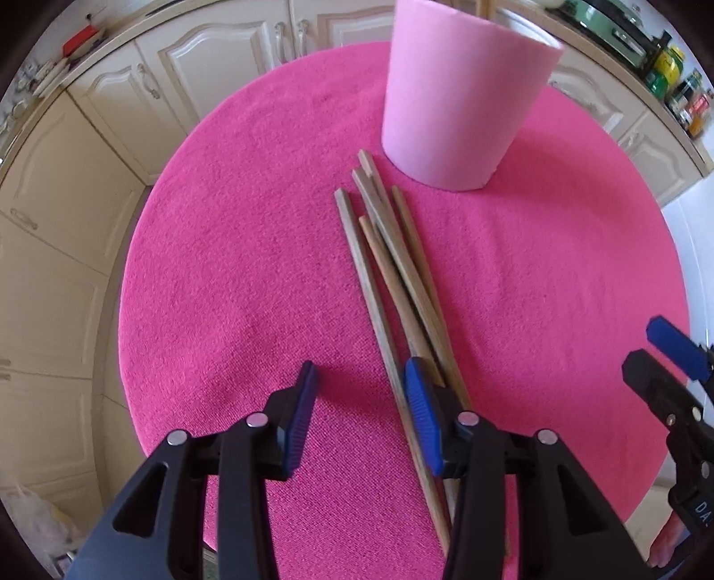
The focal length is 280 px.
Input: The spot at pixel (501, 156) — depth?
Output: 0.129 m
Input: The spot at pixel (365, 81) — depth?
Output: 0.179 m
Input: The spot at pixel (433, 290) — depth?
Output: 0.132 m
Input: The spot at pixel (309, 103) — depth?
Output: 0.170 m
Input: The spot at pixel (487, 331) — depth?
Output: 0.130 m
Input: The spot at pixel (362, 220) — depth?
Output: 0.139 m
